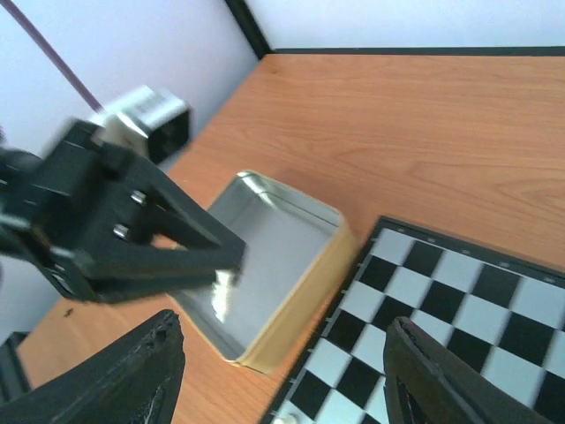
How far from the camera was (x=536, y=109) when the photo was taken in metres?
0.379

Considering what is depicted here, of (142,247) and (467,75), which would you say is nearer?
(142,247)

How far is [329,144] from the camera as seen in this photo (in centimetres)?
49.2

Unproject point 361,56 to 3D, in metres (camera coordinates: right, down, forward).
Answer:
(0.132, -0.257, 0.573)

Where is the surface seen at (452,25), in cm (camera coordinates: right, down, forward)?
(24.6, -26.7, 49.3)

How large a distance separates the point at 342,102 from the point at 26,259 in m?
0.463

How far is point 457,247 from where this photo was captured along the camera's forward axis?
319 mm

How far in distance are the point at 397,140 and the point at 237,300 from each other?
283 mm

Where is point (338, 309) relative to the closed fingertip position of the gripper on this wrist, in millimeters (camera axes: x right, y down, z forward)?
(54, 64, 241)

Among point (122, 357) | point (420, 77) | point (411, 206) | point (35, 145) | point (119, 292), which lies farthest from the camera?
point (35, 145)

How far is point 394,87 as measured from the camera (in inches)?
19.58

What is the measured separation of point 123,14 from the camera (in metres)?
0.565

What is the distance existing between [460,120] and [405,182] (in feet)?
0.347

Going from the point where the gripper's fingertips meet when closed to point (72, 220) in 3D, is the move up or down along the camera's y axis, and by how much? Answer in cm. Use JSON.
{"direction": "up", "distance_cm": 2.8}

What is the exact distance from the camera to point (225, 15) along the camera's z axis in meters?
0.694

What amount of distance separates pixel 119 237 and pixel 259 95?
53.4 centimetres

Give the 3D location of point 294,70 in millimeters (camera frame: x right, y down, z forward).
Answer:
(23, -261, 641)

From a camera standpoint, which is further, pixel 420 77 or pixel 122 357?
pixel 420 77

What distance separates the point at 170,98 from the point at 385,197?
26.9 centimetres

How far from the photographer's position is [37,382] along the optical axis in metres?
0.483

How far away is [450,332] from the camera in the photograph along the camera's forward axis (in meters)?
0.284

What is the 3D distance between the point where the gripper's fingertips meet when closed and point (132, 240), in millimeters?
111

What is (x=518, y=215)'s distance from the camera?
326mm

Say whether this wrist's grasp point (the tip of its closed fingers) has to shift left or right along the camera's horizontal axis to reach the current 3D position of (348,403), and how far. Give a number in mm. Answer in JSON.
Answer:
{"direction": "right", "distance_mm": 54}

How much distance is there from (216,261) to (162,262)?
0.027 m

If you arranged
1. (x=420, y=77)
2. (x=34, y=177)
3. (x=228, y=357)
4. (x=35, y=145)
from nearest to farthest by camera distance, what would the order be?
(x=34, y=177) → (x=228, y=357) → (x=420, y=77) → (x=35, y=145)
